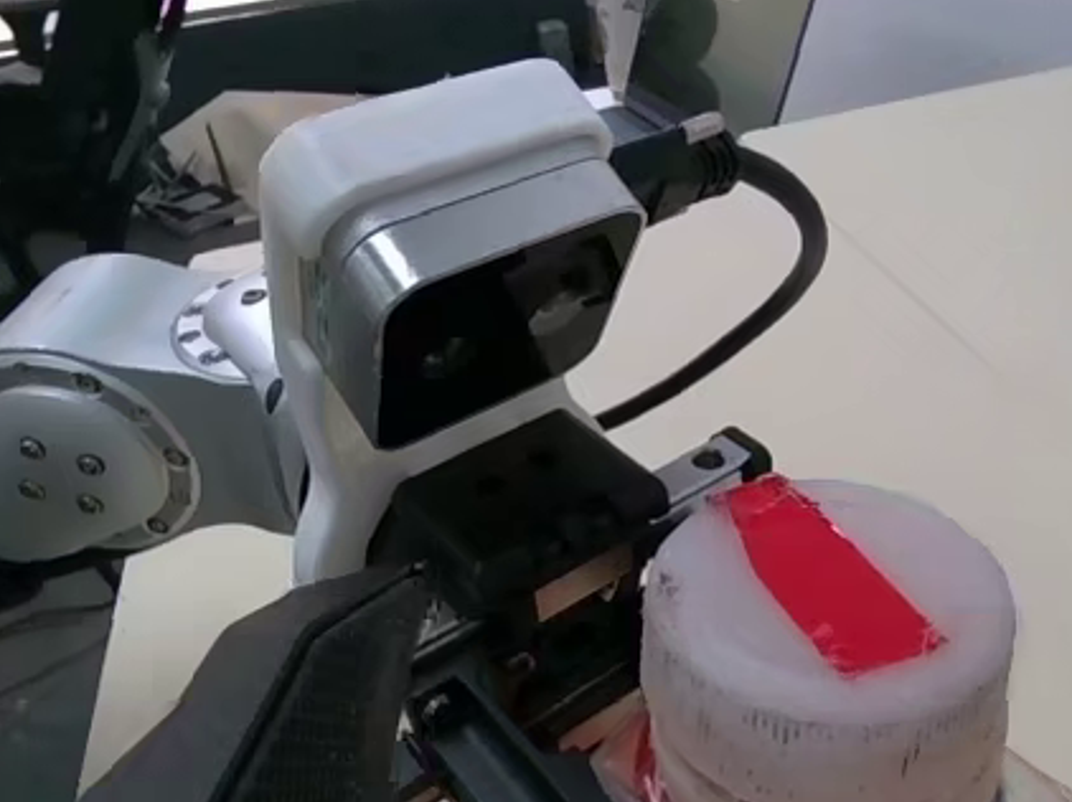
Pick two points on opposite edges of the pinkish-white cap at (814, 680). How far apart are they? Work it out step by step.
Actual size ≈ 3.9 cm
Opposite edges: (640, 669), (1005, 694)
Size in pixels = √((1005 - 640)² + (694 - 669)²) = 366 px
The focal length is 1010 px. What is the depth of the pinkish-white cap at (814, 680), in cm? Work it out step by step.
Distance = focal length · actual size / size in pixels = 1010 · 3.9 / 366 = 10.8 cm
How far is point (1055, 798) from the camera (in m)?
0.130
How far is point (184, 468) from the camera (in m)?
0.238
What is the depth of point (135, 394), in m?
0.225
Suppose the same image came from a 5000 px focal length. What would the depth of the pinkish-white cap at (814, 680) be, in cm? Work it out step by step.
Distance = focal length · actual size / size in pixels = 5000 · 3.9 / 366 = 53.3 cm
